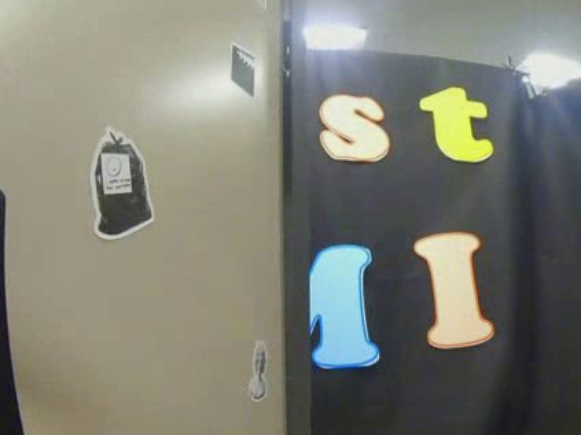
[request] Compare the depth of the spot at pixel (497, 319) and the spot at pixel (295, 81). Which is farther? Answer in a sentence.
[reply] Measured from the camera, the farther of the spot at pixel (497, 319) and the spot at pixel (295, 81) is the spot at pixel (497, 319).
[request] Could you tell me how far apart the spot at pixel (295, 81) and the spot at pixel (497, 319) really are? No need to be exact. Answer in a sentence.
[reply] The real-world distance between the spot at pixel (295, 81) and the spot at pixel (497, 319) is approximately 85 cm.
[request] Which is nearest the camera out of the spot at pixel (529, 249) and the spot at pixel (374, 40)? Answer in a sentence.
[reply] Comparing how far the spot at pixel (529, 249) and the spot at pixel (374, 40) are from the camera, the nearer is the spot at pixel (529, 249).
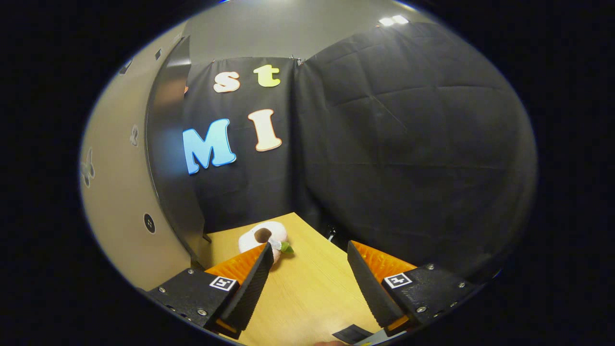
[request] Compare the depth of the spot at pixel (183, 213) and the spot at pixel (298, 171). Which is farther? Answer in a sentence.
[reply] Measured from the camera, the farther of the spot at pixel (183, 213) and the spot at pixel (298, 171) is the spot at pixel (298, 171).
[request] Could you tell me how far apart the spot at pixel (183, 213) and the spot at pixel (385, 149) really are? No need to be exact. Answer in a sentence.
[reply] The real-world distance between the spot at pixel (183, 213) and the spot at pixel (385, 149) is approximately 83 cm.
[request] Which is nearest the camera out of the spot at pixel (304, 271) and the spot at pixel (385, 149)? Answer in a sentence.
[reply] Comparing how far the spot at pixel (304, 271) and the spot at pixel (385, 149) are from the camera, the nearer is the spot at pixel (304, 271).
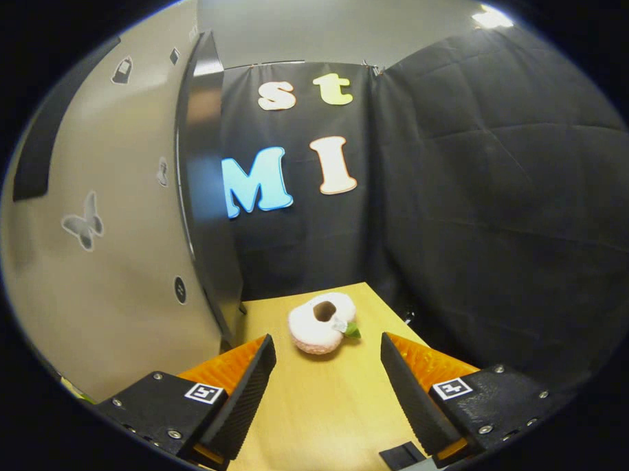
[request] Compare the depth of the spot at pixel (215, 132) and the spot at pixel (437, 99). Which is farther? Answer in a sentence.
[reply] Measured from the camera, the farther of the spot at pixel (215, 132) and the spot at pixel (437, 99) is the spot at pixel (437, 99).
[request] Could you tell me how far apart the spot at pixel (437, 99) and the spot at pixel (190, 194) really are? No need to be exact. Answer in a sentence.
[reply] The real-world distance between the spot at pixel (437, 99) and the spot at pixel (190, 194) is approximately 96 cm.
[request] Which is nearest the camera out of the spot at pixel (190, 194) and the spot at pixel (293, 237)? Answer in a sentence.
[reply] Comparing how far the spot at pixel (190, 194) and the spot at pixel (293, 237) are from the camera, the nearer is the spot at pixel (190, 194).
